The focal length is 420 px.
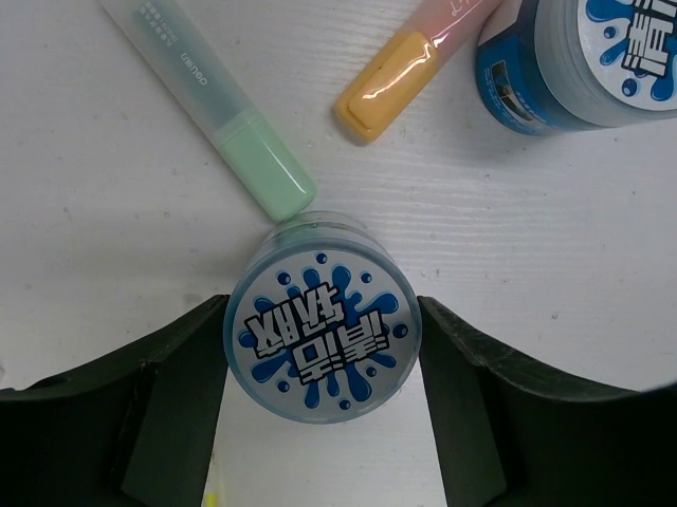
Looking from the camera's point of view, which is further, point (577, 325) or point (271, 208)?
point (577, 325)

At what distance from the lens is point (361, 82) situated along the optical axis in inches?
6.71

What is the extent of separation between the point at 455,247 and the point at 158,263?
0.460 feet

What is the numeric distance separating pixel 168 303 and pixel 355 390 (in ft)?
0.35

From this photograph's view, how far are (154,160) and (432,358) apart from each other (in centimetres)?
14.3

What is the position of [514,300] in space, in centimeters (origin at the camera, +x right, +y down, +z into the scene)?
(8.7, 2.1, 20.8)

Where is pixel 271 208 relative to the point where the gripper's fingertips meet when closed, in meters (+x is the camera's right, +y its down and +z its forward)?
(-0.025, -0.038, 0.032)

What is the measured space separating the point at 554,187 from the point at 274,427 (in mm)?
184

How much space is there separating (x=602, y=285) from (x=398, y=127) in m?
0.13

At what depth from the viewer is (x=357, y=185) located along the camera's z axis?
189 mm

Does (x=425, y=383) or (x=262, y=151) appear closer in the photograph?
(x=425, y=383)

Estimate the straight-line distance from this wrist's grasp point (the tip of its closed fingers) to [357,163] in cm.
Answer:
7.2

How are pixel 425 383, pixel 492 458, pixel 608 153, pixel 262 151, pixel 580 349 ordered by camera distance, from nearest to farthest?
pixel 492 458 < pixel 425 383 < pixel 262 151 < pixel 608 153 < pixel 580 349

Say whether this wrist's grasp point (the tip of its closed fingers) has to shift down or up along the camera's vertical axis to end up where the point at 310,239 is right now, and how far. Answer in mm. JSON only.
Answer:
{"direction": "up", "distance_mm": 22}

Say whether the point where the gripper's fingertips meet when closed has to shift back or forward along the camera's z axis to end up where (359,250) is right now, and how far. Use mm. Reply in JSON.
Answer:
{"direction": "back", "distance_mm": 23}

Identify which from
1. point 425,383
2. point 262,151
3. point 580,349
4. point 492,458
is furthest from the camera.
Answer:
point 580,349

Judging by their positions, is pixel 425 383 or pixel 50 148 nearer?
pixel 425 383

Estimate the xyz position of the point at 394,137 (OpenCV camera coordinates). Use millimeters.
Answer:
(24, -55, 186)

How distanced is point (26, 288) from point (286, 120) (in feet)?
0.47

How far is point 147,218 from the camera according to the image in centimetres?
18.6

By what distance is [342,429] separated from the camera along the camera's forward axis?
0.22 metres

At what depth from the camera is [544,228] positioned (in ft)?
0.66

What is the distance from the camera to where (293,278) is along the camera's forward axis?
5.00 inches

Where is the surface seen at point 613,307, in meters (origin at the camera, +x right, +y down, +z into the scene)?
(0.141, 0.025, 0.213)

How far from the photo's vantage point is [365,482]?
0.23m

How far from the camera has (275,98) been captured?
179 millimetres

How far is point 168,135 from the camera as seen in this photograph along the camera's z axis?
0.18 meters
